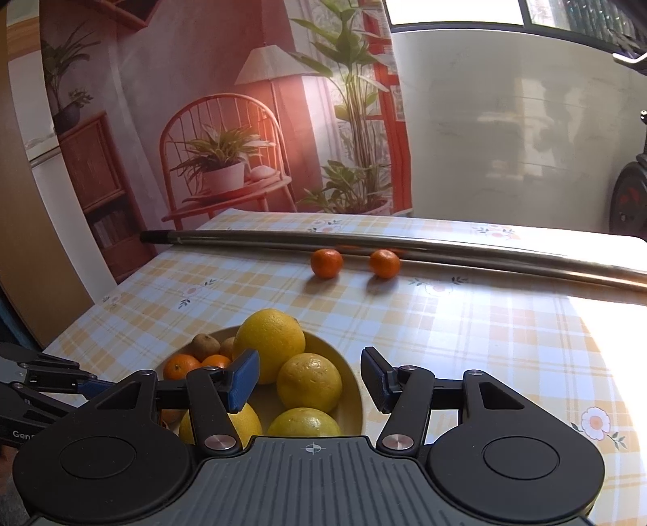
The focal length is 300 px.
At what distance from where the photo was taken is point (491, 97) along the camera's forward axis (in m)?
0.918

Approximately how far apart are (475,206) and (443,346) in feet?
4.148

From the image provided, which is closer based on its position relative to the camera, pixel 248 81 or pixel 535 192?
pixel 248 81

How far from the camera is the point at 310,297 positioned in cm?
34.1

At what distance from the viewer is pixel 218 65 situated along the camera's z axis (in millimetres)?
733

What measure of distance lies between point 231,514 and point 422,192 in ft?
4.798

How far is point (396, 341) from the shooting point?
0.260m

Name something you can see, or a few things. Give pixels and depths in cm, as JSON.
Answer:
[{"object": "lemons", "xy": [310, 381], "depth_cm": 19.3}]

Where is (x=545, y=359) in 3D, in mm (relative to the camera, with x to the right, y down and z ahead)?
(200, 66, 193)

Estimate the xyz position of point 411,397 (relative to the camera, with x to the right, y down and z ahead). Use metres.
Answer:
(0.029, 0.033, 0.080)

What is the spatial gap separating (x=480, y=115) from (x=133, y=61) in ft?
4.364

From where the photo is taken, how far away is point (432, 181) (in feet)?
4.155

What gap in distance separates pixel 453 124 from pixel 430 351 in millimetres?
1230

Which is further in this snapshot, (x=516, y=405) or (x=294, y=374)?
(x=294, y=374)

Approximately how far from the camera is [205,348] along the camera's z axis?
9.87 inches

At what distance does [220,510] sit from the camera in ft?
0.116

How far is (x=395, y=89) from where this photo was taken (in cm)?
93.7

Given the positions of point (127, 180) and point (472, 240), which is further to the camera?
point (127, 180)
